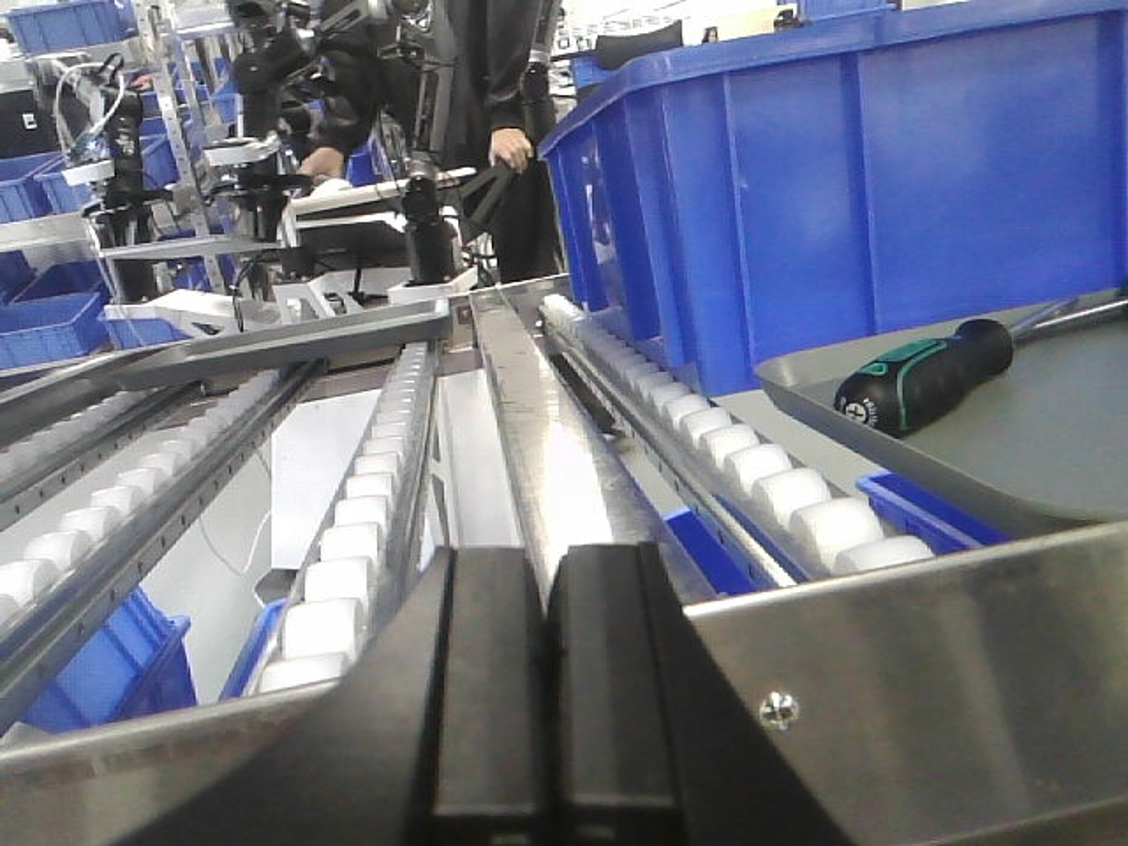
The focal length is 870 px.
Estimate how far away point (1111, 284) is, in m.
0.46
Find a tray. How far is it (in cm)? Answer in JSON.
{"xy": [1044, 432], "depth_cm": 31.6}
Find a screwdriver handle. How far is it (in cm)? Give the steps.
Pixel: (910, 386)
Opposite edges: (909, 345), (944, 414)
Size in pixels = √((944 - 909)² + (414 - 345)²) = 77 px
Actual size ≈ 3.0 cm
Depth = focal length · actual size / size in pixels = 870 · 3.0 / 77 = 33.9 cm
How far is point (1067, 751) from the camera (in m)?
0.19
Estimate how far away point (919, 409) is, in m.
0.33
